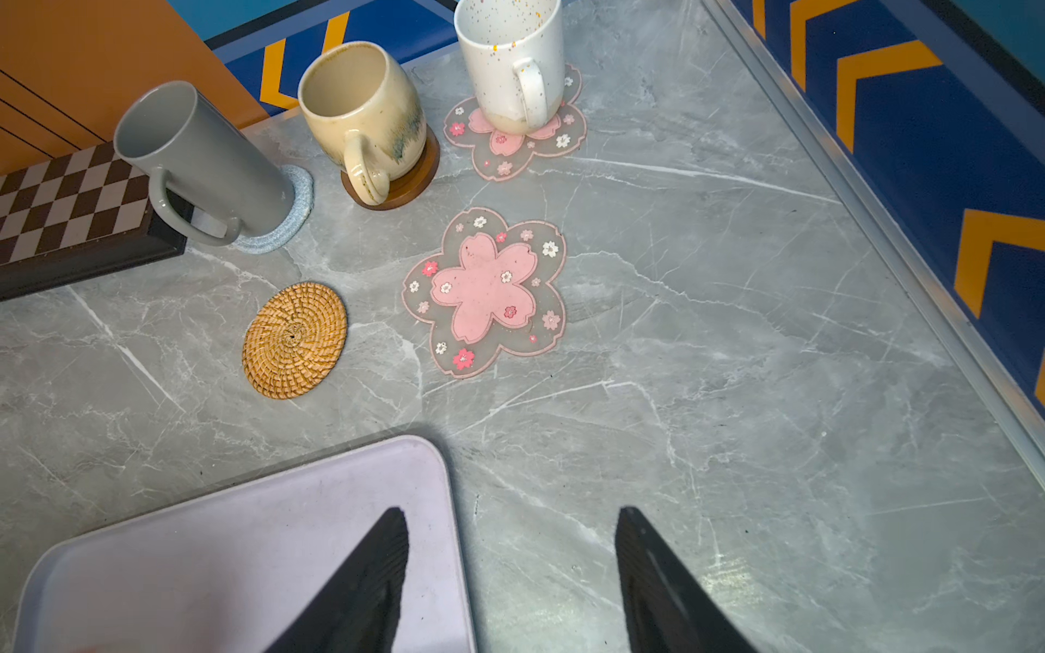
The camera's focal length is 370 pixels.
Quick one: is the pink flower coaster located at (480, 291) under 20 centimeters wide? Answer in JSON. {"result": true}
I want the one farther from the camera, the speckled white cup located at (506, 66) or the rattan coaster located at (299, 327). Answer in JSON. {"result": "rattan coaster"}
